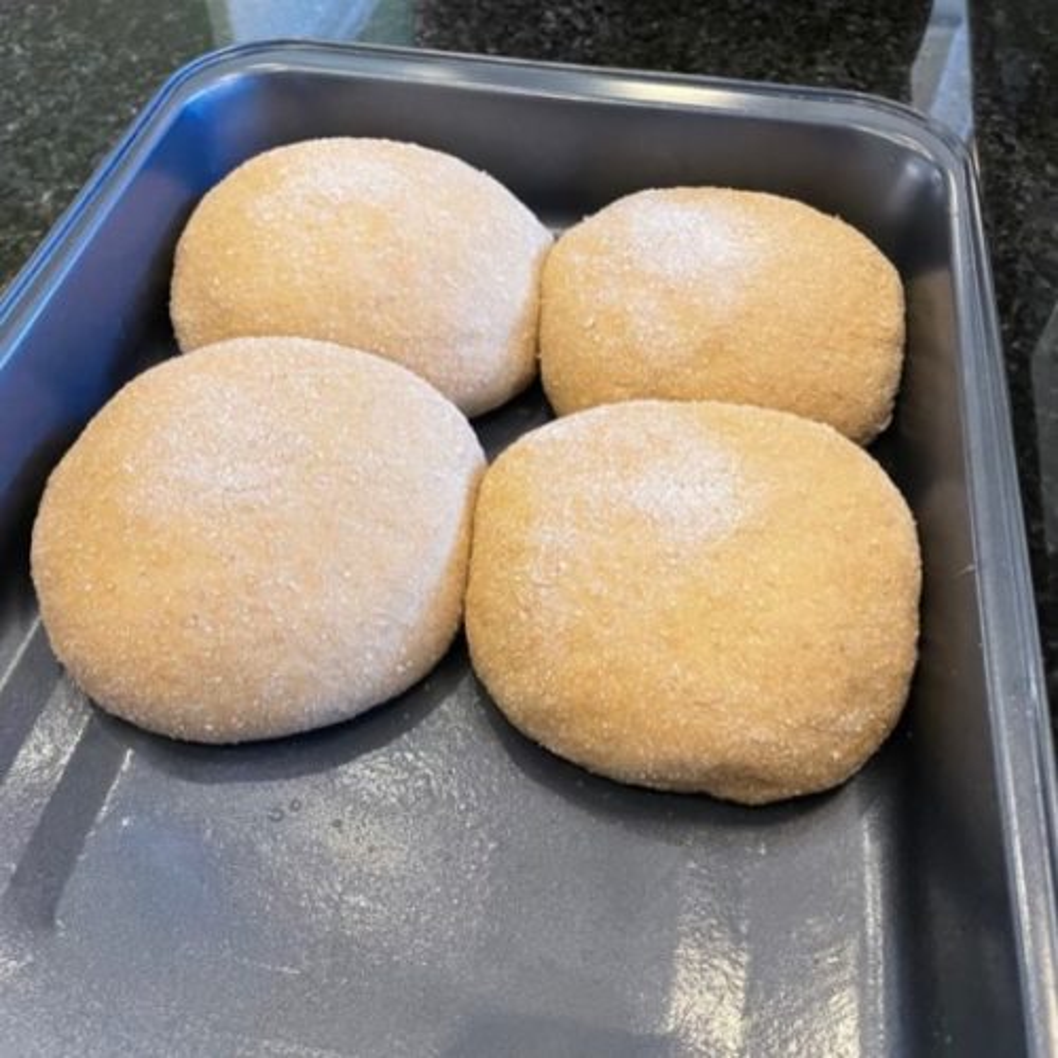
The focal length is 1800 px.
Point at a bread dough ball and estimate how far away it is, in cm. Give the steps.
Location: (257, 538)
Edges: (49, 635), (477, 445)
Size in the image = √((477 - 49)² + (635 - 445)²) = 468 px
Real size ≈ 11.3 cm
Distance = focal length × real size / size in the image = 1800 × 11.3 / 468 = 43.5 cm
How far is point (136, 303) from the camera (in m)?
0.51
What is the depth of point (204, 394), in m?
0.46
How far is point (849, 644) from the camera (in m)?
0.42
